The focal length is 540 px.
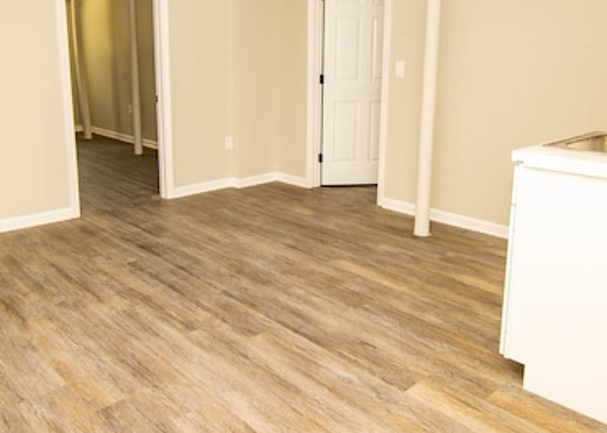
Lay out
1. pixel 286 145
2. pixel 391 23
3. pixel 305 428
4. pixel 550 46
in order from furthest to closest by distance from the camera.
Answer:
pixel 286 145, pixel 391 23, pixel 550 46, pixel 305 428

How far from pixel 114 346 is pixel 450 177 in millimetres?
3041

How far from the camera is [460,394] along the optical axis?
2.28 meters

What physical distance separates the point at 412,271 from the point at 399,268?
0.30 ft

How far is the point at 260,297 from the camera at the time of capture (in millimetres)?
3115

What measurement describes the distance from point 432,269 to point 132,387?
6.80ft

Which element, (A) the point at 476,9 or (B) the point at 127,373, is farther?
(A) the point at 476,9

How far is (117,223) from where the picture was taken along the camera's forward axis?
4.35 metres

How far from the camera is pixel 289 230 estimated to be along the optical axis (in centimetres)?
431

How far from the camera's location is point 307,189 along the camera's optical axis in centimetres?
565

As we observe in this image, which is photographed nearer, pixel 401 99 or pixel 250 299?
pixel 250 299

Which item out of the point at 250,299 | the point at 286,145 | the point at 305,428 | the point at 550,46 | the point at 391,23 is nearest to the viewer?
the point at 305,428

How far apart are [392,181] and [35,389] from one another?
3504 millimetres

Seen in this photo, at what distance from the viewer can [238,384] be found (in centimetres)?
229

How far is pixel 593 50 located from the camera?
3.62 meters

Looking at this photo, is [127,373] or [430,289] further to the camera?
[430,289]

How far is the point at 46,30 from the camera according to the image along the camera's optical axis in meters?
4.02

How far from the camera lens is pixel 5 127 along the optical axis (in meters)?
3.96

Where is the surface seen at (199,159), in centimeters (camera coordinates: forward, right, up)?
(534, -105, 57)

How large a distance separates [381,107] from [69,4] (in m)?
6.12

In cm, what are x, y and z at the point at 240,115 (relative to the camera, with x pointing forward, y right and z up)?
(553, -66, 105)

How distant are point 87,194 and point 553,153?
4411 mm

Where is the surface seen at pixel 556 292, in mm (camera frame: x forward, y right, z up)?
(2156, 978, -291)
